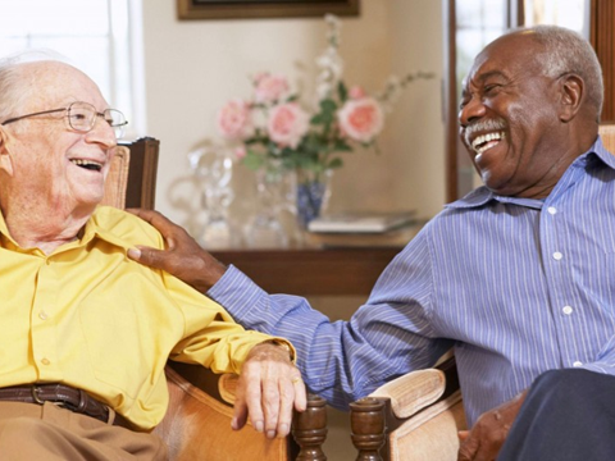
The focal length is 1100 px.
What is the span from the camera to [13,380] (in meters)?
1.82

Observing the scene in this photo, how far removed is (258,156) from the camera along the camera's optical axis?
416 centimetres

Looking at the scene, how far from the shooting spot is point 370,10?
4393 millimetres

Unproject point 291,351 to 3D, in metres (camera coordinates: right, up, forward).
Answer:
(-0.03, -0.22, 1.98)

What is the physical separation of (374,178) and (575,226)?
2.49 m

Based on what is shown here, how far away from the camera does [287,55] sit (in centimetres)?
442

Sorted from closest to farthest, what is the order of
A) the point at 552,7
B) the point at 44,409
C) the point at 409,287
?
1. the point at 44,409
2. the point at 409,287
3. the point at 552,7

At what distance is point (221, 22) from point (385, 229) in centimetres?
125

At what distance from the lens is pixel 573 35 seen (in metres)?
2.13

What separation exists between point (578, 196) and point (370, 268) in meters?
1.64

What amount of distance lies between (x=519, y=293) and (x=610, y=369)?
288 mm

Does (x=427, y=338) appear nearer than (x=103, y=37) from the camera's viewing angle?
Yes

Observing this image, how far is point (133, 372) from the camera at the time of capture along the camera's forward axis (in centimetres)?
191

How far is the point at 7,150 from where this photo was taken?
1936 millimetres

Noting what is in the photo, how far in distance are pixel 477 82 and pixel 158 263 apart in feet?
2.32

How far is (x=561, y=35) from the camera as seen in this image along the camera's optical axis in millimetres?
2122

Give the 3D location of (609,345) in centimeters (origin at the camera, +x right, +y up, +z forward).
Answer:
(52, -20, 190)

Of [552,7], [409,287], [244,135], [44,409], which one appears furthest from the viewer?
[244,135]

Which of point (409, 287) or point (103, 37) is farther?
point (103, 37)

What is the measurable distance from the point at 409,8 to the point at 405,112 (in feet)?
1.47

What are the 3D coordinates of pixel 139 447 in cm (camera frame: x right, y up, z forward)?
(-29, -37, 187)

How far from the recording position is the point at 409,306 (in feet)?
7.12
